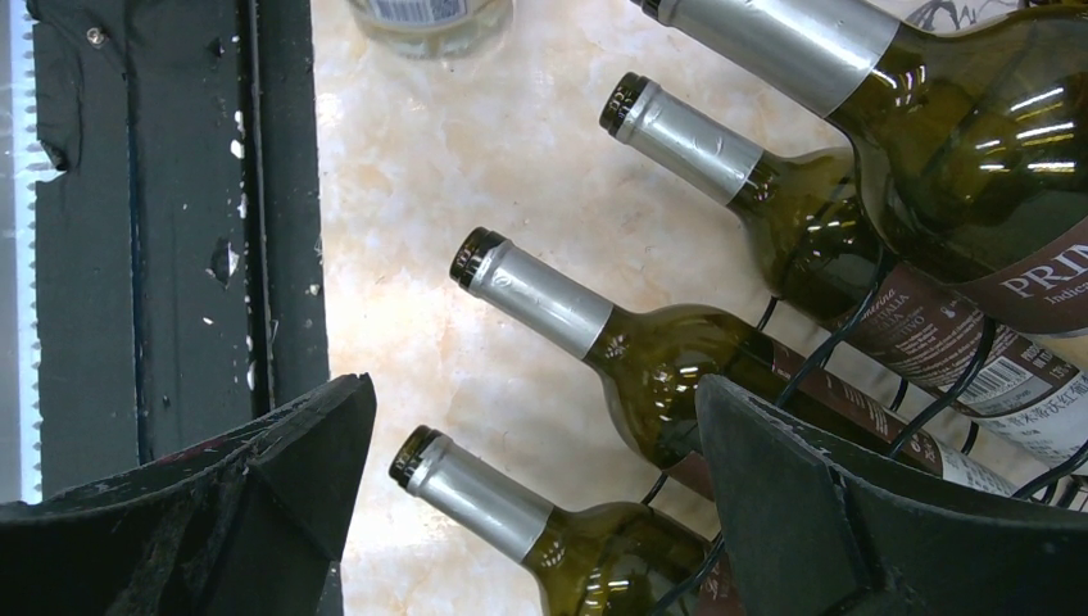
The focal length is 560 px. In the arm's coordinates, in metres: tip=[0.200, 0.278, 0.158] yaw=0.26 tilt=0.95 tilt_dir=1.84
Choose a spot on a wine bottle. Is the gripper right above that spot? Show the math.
Wine bottle: at (606, 555)
Where the gripper would land: (536, 372)
Gap right in the picture ≈ 0.030 m
Gap up in the picture ≈ -0.073 m
Picture right, in the arm's axes = (cos(yaw), sin(yaw)) = (cos(0.26), sin(0.26)) = (0.966, 0.257)
Picture up, in the arm's axes = (-sin(yaw), cos(yaw)) = (-0.257, 0.966)
Move = gap right × picture right + gap up × picture up = 0.030 × (0.966, 0.257) + (-0.073) × (-0.257, 0.966) = (0.048, -0.063) m
Target = tip + move = (0.200, 0.278) + (0.048, -0.063) = (0.248, 0.215) m
Distance to move = √(0.048² + (-0.063)²) = 0.079 m
Lined up (within 0.02 m)? 0.079 ≥ 0.02, so no
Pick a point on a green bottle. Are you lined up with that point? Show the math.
Green bottle: at (957, 108)
Where the gripper would land: (536, 372)
Gap right in the picture ≈ 0.107 m
Gap up in the picture ≈ 0.071 m
Picture right, in the arm's axes = (cos(yaw), sin(yaw)) = (cos(0.26), sin(0.26)) = (0.966, 0.257)
Picture up, in the arm's axes = (-sin(yaw), cos(yaw)) = (-0.257, 0.966)
Move = gap right × picture right + gap up × picture up = 0.107 × (0.966, 0.257) + 0.071 × (-0.257, 0.966) = (0.085, 0.096) m
Target = tip + move = (0.200, 0.278) + (0.085, 0.096) = (0.285, 0.374) m
Distance to move = √(0.085² + 0.096²) = 0.128 m
Lined up (within 0.02 m)? 0.128 ≥ 0.02, so no
